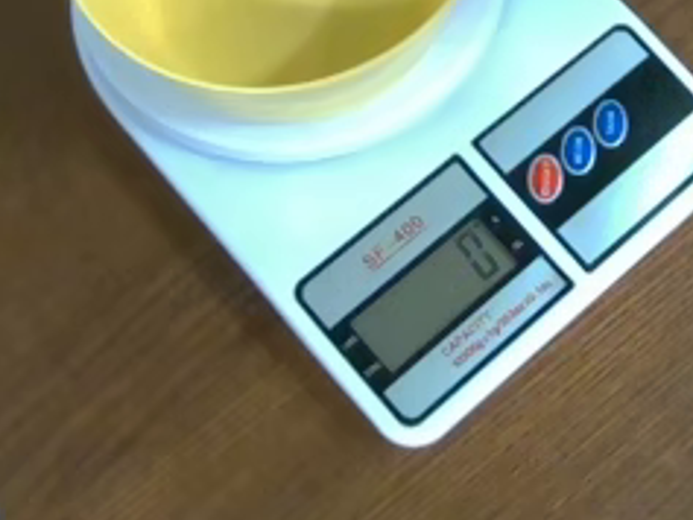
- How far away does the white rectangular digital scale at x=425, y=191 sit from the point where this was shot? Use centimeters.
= 29.6
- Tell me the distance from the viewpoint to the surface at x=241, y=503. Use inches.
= 11.7
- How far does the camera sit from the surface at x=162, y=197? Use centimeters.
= 33.0
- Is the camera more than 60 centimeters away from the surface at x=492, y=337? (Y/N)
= N
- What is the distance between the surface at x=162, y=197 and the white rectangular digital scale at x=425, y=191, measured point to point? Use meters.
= 0.093
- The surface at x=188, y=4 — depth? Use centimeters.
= 30.2
